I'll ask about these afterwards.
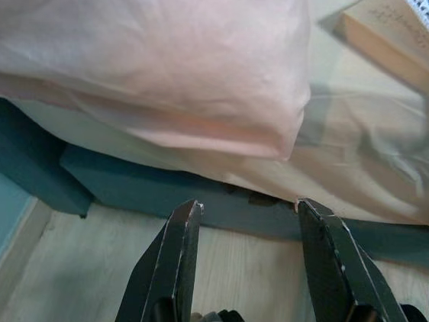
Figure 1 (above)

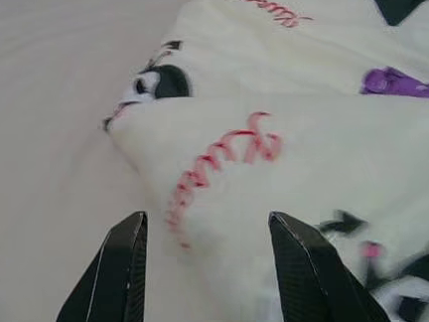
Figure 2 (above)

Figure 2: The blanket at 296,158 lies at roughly 31 centimetres from the camera.
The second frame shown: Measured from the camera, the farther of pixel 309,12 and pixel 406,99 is pixel 309,12.
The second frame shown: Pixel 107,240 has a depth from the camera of 9 centimetres.
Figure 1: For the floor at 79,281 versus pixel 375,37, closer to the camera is pixel 375,37.
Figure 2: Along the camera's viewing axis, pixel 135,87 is 48 centimetres out.
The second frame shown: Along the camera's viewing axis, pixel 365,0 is 54 centimetres out.
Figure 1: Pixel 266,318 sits 55 centimetres from the camera.
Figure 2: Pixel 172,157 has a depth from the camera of 36 centimetres.
